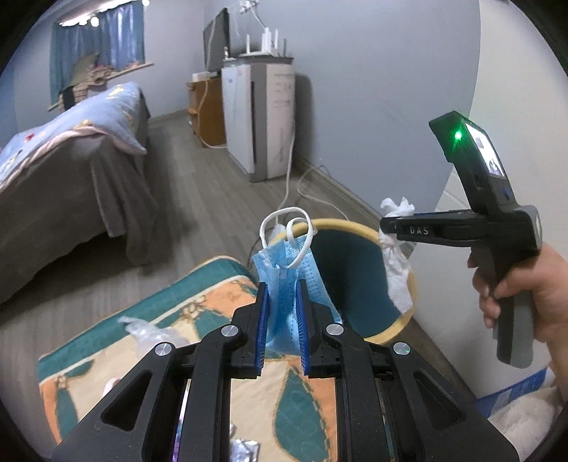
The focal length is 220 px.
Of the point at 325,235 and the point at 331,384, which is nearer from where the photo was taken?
the point at 331,384

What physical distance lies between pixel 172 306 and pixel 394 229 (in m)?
0.329

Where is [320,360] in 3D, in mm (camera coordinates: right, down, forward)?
(12, 42, 63)

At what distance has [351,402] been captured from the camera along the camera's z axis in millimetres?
42

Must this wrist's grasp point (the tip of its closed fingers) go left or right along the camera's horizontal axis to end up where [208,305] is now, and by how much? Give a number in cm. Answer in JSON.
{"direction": "left", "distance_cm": 11.5}

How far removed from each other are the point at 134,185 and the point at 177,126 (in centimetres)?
180.7

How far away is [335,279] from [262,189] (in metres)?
0.619

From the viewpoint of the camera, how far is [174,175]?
3.647ft

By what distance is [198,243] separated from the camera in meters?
0.732

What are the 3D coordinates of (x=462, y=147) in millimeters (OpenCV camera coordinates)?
(132, -64, 111)

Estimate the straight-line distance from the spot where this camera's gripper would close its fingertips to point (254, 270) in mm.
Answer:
543

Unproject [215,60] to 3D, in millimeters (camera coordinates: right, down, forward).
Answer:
(-438, -1102, 1009)

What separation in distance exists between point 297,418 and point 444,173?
0.642m

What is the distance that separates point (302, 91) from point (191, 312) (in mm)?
982

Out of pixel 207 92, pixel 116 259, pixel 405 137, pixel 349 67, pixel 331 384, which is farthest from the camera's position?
pixel 207 92

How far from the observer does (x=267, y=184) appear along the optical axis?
102.5 centimetres

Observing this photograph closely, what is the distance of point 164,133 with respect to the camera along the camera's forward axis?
5.884 feet

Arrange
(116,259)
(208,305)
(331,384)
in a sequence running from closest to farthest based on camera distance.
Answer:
(331,384), (208,305), (116,259)

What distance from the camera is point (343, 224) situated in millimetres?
420

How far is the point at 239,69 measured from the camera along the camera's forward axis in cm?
70.1

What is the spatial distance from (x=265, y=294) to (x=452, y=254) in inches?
18.02

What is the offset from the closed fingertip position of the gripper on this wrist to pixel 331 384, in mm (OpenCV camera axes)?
(60, 157, 96)

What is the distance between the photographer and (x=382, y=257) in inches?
15.48

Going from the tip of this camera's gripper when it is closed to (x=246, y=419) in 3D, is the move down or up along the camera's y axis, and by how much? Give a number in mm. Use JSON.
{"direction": "down", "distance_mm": 192}

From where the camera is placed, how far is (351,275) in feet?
1.557

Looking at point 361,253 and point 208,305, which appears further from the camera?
point 361,253
